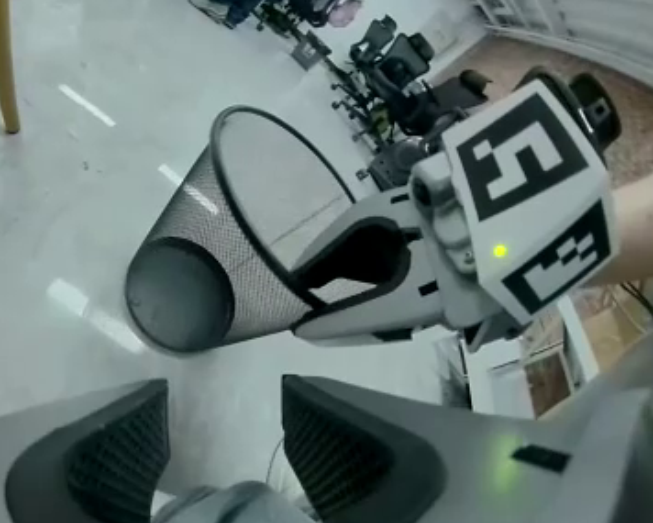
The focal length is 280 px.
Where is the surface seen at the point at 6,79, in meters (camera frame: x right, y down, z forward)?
(-0.380, -0.244, 0.151)

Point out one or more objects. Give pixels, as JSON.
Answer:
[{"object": "basket", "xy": [230, 248]}]

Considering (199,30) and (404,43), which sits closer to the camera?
(199,30)

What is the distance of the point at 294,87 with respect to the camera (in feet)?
5.062

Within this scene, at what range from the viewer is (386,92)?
191.1 centimetres

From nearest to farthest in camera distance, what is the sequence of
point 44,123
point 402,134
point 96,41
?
1. point 44,123
2. point 96,41
3. point 402,134

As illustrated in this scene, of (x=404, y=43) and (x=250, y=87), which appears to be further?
(x=404, y=43)

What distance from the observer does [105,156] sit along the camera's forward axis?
35.2 centimetres

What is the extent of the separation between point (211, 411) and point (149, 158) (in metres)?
0.467

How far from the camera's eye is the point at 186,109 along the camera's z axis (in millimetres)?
595

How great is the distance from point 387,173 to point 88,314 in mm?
1694

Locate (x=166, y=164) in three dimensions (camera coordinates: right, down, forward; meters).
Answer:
(-0.306, -0.198, 0.462)

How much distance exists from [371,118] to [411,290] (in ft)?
7.770

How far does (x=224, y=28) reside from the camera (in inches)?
48.22

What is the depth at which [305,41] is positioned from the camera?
2.062 m

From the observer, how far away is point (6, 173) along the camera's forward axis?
200mm

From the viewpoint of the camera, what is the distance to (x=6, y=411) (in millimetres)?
135

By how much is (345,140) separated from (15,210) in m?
1.799
